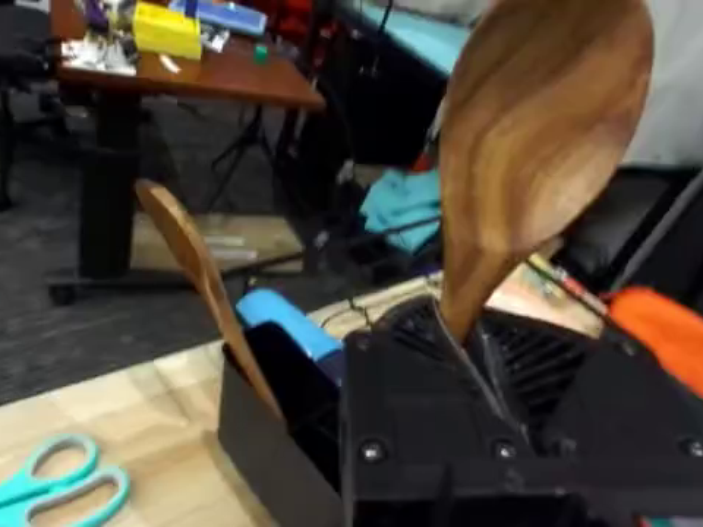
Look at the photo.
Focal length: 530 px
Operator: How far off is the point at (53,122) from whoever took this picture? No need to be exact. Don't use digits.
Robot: Two hundred thirty centimetres.
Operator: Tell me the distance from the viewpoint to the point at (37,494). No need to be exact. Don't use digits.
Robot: Thirty-five centimetres.
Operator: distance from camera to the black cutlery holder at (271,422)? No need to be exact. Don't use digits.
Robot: Thirty-two centimetres.
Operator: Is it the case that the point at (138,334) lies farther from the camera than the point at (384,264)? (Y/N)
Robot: N.
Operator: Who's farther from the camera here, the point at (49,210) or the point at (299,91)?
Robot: The point at (49,210).
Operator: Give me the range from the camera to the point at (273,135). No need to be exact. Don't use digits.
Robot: Three hundred centimetres.
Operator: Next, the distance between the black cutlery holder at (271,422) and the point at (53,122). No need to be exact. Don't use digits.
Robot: Two hundred forty-five centimetres.
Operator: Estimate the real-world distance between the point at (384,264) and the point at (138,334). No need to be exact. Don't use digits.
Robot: Ninety-eight centimetres.
